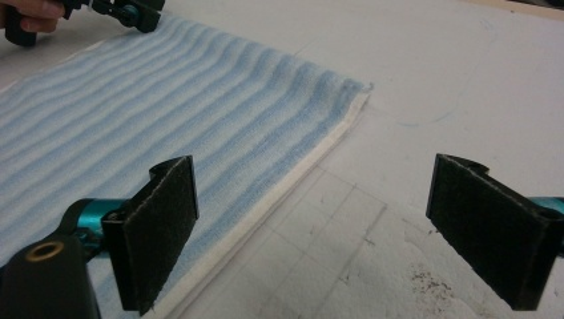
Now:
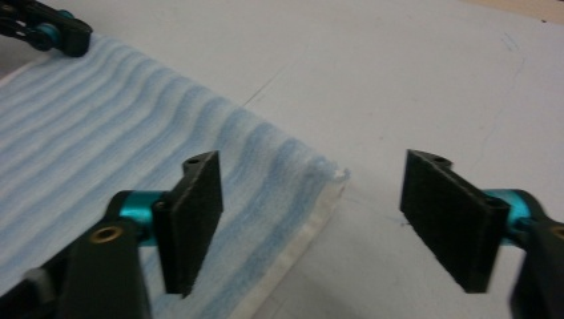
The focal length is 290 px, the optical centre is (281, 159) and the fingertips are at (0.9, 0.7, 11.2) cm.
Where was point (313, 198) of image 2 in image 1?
[348, 104]
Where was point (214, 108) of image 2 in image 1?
[270, 54]
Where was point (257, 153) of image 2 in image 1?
[305, 79]
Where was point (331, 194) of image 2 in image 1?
[361, 100]
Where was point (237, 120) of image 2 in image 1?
[289, 60]
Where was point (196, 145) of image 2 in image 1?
[256, 80]
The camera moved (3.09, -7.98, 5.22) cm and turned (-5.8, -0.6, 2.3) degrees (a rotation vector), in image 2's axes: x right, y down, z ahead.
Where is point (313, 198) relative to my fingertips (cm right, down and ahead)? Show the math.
Match in image 1: (348, 104)
Lens distortion: small
Without the rotation = (348, 104) rotated by (5.8, 0.6, -2.3) degrees = (350, 70)
Disparity in y = 70 - 198 = -128 px
Pixels from centre = 70 - 159 = -89 px
Depth = (focal length × move down - pixels from centre × move ahead) / disparity = (290 × (-7.98) - (-89) × 5.22) / (-128) = (-2314.2 - (-464.58)) / (-128) = -1849.62 / (-128) = 14.5 cm
Right of the camera = (x - centre x) × depth / focal length = (313 - 281) × 14.5 / 290 = 1.6 cm
Down from the camera = (y - centre y) × depth / focal length = (198 - 159) × 14.5 / 290 = 1.9 cm
From the fingertips = (right, down, depth) - fingertips = (1.6, 1.9, 14.5) - (0.9, 0.7, 11.2) = (0.7, 1.2, 3.3) cm
If I closed now, would that point be between the fingertips? no
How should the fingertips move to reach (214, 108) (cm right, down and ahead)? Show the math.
Match in image 1: (270, 54)
Lens distortion: small
Without the rotation = (270, 54) rotated by (5.8, 0.6, -2.3) degrees = (268, 20)
Disparity in y = 20 - 108 = -88 px
Pixels from centre = 20 - 159 = -139 px
Depth = (focal length × move down - pixels from centre × move ahead) / disparity = (290 × (-7.98) - (-139) × 5.22) / (-88) = (-2314.2 - (-725.58)) / (-88) = -1588.62 / (-88) = 18.1 cm
Right of the camera = (x - centre x) × depth / focal length = (214 - 281) × 18.1 / 290 = -4.2 cm
Down from the camera = (y - centre y) × depth / focal length = (108 - 159) × 18.1 / 290 = -3.2 cm
From the fingertips = (right, down, depth) - fingertips = (-4.2, -3.2, 18.1) - (0.9, 0.7, 11.2) = (-5.1, -3.9, 6.9) cm
If I closed now, would that point be between the fingertips? no
